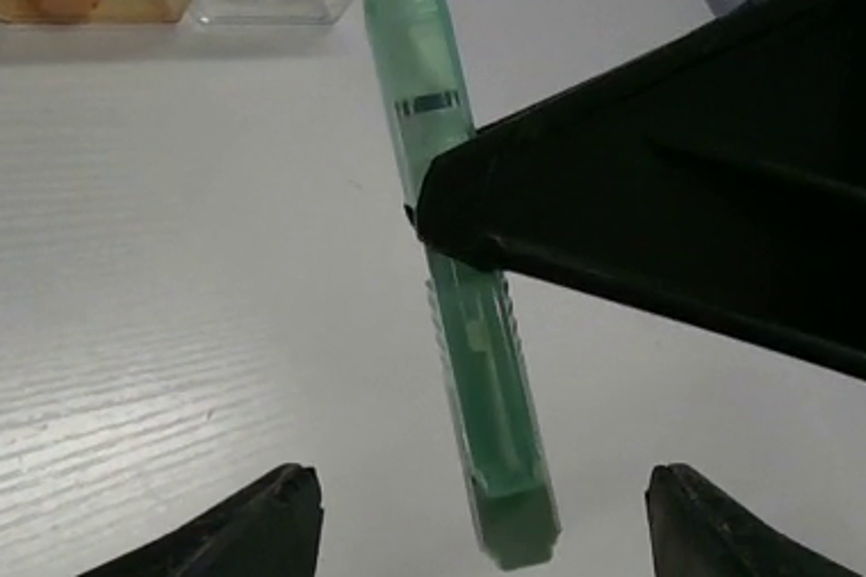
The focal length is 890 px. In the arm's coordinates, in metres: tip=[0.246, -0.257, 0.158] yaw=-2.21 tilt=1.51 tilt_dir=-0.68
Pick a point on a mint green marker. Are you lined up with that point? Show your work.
Mint green marker: at (409, 26)
Spot straight below the gripper: (479, 479)
Gap right in the picture: about -0.039 m
Gap up in the picture: about 0.049 m
Picture right, in the arm's axes = (cos(yaw), sin(yaw)) = (cos(-2.21), sin(-2.21)) = (-0.597, -0.803)
Picture up, in the arm's axes = (-sin(yaw), cos(yaw)) = (0.803, -0.597)
Move = gap right * picture right + gap up * picture up = -0.039 * (-0.597, -0.803) + 0.049 * (0.803, -0.597) = (0.063, 0.002) m
Goal = tip + move = (0.246, -0.257) + (0.063, 0.002) = (0.309, -0.255) m
Length of the move = sqrt(0.063^2 + 0.002^2) = 0.063 m
Lined up (within 0.02 m)? 0.063 >= 0.02, so no
